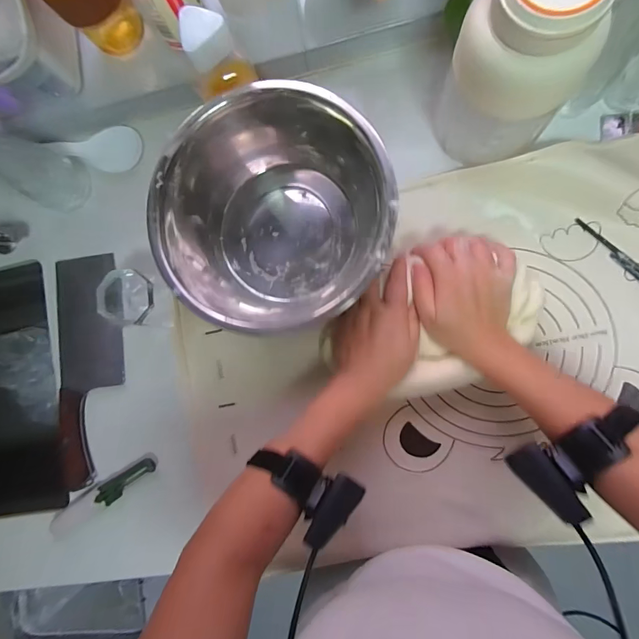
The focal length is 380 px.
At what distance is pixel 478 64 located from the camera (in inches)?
12.60

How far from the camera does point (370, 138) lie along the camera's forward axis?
369 mm

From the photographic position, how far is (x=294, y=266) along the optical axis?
1.566 ft

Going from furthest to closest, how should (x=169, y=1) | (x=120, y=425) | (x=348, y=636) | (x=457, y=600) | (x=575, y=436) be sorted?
1. (x=120, y=425)
2. (x=169, y=1)
3. (x=575, y=436)
4. (x=457, y=600)
5. (x=348, y=636)

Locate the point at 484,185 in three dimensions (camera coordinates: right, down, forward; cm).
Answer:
(18.7, -15.2, 43.1)

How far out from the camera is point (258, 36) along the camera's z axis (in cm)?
47.8

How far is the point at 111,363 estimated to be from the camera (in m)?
0.502

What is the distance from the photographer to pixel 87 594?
0.666 m

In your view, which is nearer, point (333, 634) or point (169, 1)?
point (333, 634)

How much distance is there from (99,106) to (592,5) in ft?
1.862

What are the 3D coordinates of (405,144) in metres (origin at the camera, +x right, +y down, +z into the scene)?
(0.136, -0.278, 0.605)

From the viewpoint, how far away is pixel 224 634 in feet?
0.890

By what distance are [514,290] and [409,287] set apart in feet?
0.363

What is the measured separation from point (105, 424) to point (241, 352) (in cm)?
21.2

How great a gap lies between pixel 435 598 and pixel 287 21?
1.990 feet

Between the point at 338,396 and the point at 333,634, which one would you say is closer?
the point at 333,634

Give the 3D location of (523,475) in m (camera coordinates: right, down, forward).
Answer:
(0.180, 0.138, 0.336)

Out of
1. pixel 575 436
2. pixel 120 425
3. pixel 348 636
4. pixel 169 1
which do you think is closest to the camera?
pixel 348 636

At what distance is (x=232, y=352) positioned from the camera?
48.4cm

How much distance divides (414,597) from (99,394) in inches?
17.24

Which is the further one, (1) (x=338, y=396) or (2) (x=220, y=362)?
(2) (x=220, y=362)

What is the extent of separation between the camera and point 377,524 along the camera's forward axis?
43.8cm

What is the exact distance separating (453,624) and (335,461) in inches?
8.61
